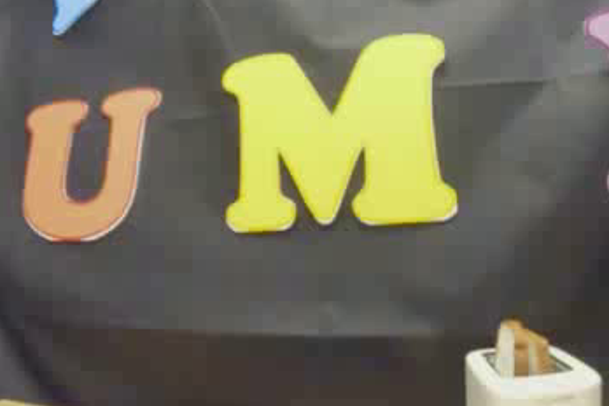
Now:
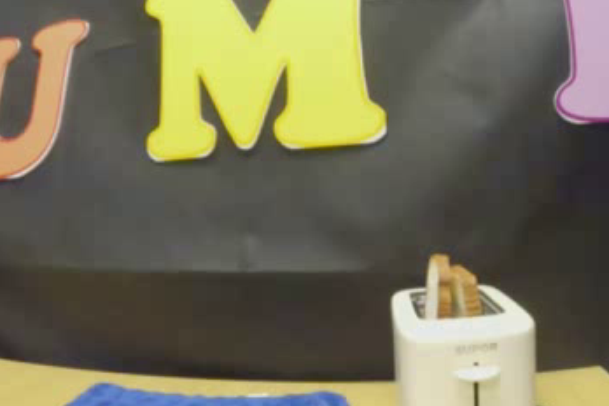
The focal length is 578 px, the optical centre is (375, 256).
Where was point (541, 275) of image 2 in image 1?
[593, 334]
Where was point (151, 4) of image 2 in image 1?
[227, 80]
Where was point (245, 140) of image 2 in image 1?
[325, 216]
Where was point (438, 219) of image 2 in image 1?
[502, 287]
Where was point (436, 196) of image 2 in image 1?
[500, 267]
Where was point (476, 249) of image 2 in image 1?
[537, 313]
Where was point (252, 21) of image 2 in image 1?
[330, 104]
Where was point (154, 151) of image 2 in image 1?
[234, 222]
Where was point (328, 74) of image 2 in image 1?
[403, 157]
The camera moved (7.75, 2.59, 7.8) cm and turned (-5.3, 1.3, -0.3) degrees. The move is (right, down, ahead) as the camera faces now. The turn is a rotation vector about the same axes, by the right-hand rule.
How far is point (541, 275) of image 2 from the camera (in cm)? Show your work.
Same point in image 1: (593, 334)
Lens distortion: too large to triangulate
Depth ≈ 65.1 cm
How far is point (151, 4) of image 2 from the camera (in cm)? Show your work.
Same point in image 1: (227, 80)
Lens distortion: too large to triangulate
Depth ≈ 72.7 cm
